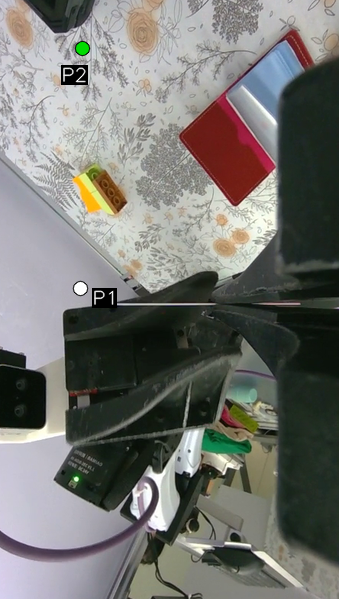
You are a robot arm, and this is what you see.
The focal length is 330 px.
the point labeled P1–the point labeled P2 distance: 47.6 cm
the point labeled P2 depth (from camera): 40.6 cm
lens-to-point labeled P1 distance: 77.5 cm
